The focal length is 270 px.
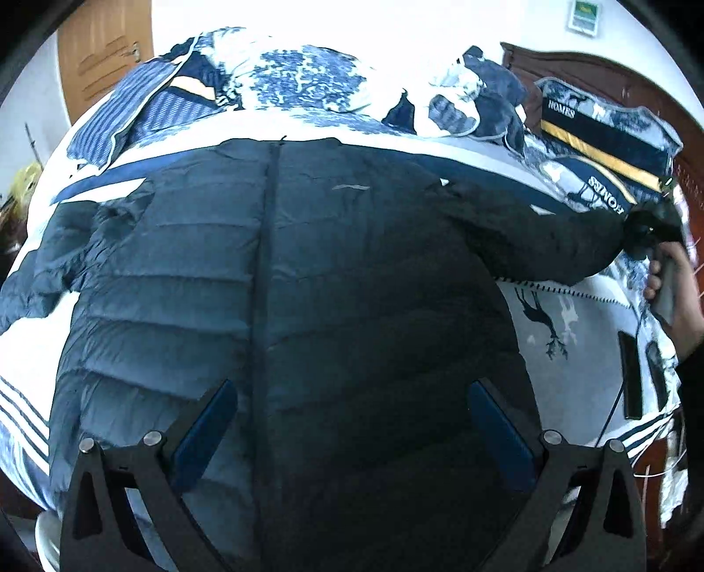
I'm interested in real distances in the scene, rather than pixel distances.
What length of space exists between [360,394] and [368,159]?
0.354 metres

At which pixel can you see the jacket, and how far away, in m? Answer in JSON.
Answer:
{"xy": [307, 308], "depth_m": 0.235}

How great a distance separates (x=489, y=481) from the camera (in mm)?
168

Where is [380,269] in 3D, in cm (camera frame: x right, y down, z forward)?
(2.9, -3.3, 26.7)

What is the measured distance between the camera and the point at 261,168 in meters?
0.341

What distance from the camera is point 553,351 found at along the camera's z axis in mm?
272

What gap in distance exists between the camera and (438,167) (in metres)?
0.471

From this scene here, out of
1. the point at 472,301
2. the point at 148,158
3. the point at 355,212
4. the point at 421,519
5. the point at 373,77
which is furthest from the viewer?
the point at 373,77

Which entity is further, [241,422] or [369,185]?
[369,185]

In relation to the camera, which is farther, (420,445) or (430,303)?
(430,303)

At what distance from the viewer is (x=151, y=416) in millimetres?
159

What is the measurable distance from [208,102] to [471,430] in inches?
36.86

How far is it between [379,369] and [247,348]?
0.108 m

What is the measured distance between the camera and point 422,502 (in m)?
0.158

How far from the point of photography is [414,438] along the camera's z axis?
186 mm

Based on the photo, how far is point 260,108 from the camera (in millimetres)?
593

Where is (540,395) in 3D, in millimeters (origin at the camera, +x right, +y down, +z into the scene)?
(214, 106, 239)

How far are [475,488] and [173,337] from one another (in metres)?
0.286
